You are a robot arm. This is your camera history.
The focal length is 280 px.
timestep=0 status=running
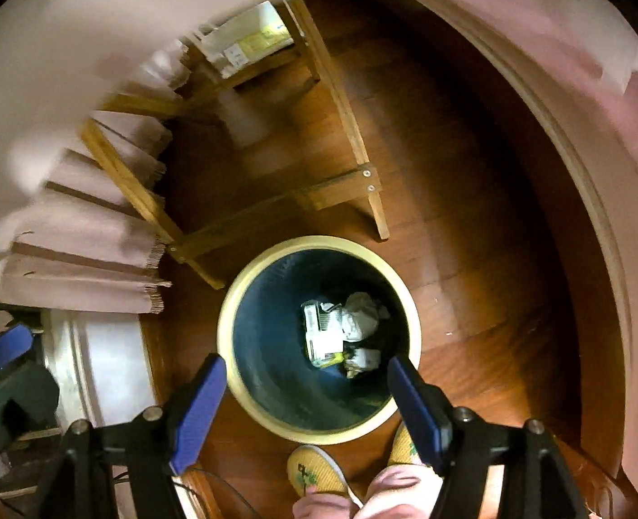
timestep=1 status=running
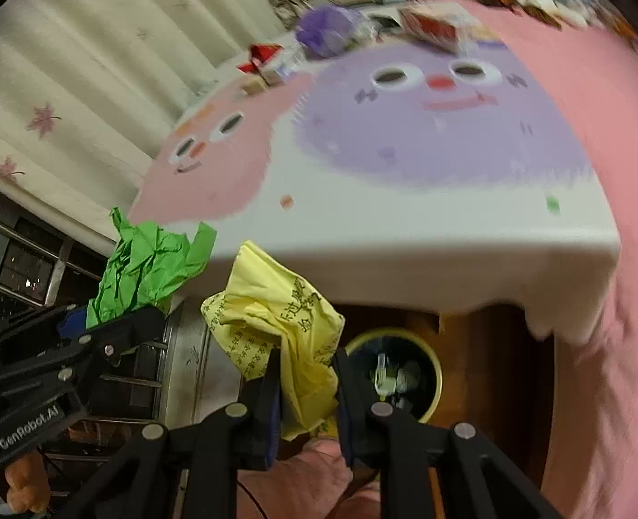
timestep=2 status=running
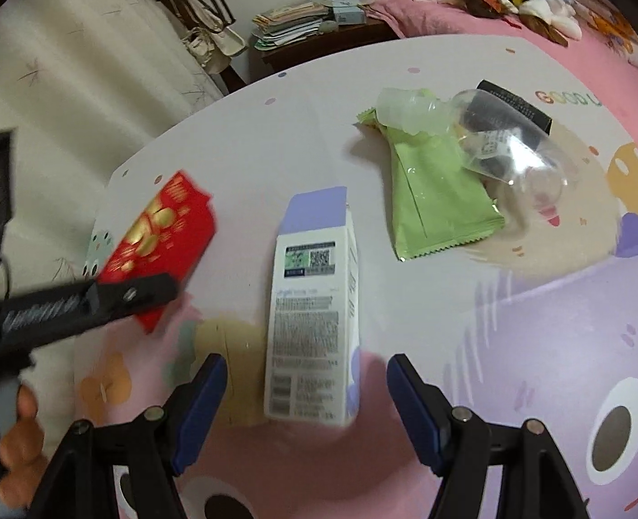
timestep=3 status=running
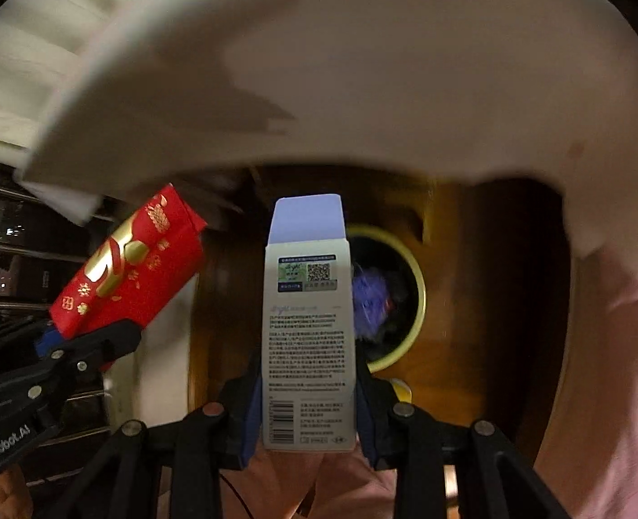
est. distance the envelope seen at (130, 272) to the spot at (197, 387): 81.4cm
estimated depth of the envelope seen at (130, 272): 11.4cm
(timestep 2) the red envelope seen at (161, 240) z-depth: 15.2cm
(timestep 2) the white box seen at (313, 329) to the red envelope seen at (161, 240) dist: 11.2cm
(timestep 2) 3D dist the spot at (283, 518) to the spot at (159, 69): 73.7cm
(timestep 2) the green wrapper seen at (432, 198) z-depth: 13.9cm
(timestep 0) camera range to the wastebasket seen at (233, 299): 32.6cm
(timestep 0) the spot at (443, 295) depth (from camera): 48.5cm
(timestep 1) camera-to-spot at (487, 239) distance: 16.6cm
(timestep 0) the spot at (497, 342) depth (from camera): 43.7cm
